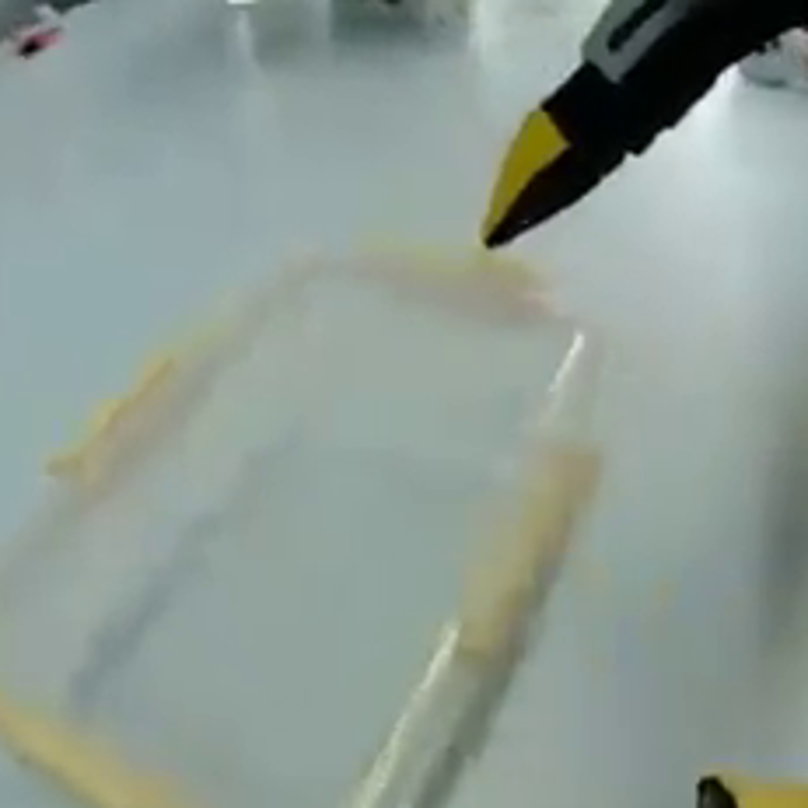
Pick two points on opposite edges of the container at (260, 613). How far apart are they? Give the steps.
Real size ~ 13.8 cm
Opposite edges: (96, 422), (515, 669)
Size in pixels = sqrt((515 - 96)**2 + (669 - 422)**2) = 486 px
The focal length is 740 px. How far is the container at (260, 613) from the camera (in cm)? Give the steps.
Depth = focal length * real size / size in pixels = 740 * 13.8 / 486 = 21.0 cm
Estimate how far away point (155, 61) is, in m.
0.655
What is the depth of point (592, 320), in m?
0.305
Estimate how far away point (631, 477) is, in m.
0.245
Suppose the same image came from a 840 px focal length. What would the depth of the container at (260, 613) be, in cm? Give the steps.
Depth = focal length * real size / size in pixels = 840 * 13.8 / 486 = 23.9 cm
